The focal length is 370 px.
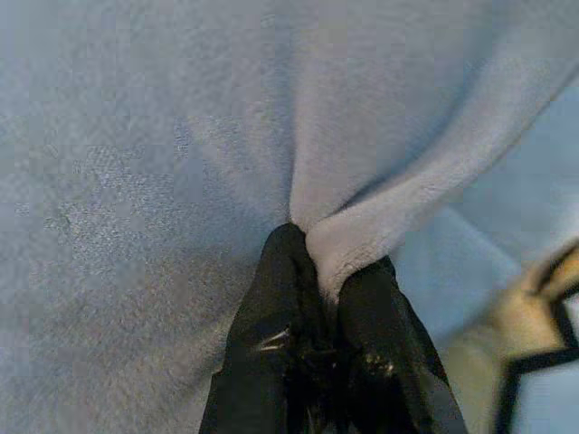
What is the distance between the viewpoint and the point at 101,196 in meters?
0.080

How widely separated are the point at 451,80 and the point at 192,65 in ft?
0.176

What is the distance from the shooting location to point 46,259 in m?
0.078

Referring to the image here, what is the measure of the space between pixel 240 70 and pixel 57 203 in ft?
0.160

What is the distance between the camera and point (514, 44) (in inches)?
2.88

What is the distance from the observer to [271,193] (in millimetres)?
89

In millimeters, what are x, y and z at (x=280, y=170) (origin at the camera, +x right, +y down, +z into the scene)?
(-2, -10, 87)

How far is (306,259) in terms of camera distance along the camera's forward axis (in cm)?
7.6

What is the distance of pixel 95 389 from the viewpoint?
0.079 meters

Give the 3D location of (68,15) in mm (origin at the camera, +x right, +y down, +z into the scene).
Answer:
(-45, -40, 74)

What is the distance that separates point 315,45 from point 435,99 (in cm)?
2.7

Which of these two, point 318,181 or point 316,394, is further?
point 318,181

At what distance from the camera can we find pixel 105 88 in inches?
2.90

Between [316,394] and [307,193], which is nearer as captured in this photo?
[316,394]

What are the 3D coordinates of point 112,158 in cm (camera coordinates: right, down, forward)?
(-3.9, -1.2, 7.9)

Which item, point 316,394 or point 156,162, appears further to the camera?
point 156,162

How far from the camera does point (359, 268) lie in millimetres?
72

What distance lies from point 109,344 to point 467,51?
9.8cm

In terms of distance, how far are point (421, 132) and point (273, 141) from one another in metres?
0.032

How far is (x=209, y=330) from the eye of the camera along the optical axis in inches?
3.44

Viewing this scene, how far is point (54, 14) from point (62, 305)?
6.1cm
